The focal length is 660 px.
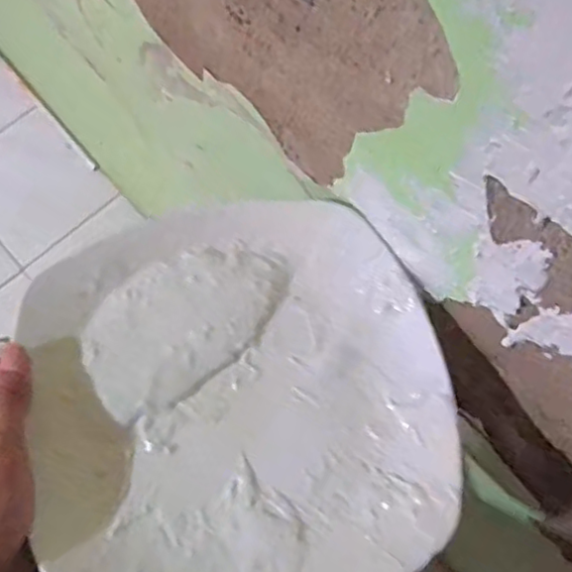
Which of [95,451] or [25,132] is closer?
[95,451]

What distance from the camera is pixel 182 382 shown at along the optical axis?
0.38 m

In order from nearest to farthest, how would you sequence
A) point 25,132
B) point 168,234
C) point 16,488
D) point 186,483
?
1. point 16,488
2. point 186,483
3. point 168,234
4. point 25,132

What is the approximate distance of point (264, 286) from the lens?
0.39m

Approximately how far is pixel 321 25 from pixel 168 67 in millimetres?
250

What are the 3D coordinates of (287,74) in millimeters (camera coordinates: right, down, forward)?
(1, -110, 347)

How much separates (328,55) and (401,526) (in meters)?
0.24

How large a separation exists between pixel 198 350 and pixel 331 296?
0.08 m

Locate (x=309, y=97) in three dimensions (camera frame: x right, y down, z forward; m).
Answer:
(0.013, -0.097, 0.344)

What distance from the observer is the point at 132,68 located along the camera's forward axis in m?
0.60

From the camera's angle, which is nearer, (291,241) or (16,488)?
(16,488)

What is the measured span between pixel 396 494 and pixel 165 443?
0.428ft

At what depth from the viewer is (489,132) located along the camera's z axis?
23.7cm

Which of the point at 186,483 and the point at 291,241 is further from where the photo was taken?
the point at 291,241

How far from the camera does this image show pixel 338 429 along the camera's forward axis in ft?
1.21

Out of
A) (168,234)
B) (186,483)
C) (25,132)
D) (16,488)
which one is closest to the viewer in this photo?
(16,488)

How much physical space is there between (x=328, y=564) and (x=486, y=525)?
1.07m

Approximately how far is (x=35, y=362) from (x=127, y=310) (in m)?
0.06

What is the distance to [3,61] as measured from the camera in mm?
1598

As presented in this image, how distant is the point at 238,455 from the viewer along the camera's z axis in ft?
1.19

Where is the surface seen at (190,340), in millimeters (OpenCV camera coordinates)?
(-55, 32, 379)

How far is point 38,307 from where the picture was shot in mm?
371

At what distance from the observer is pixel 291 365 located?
381 mm
